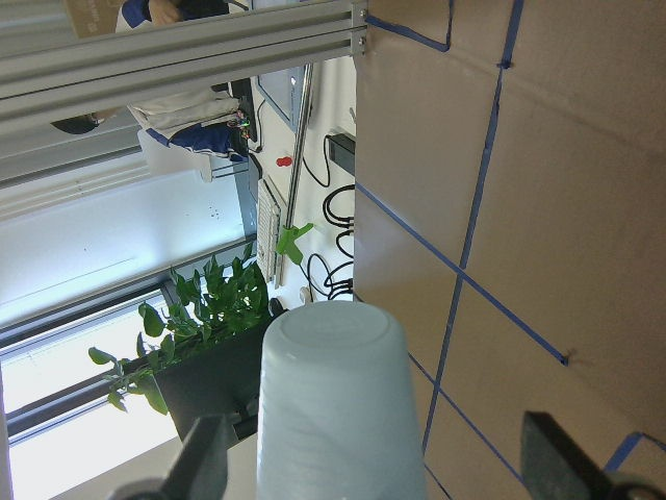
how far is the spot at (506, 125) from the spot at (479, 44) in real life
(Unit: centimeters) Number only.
7.9
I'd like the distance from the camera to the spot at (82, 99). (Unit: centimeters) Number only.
45.5
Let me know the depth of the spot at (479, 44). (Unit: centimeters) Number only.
44.9
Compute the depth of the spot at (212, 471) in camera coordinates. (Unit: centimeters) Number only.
13.0
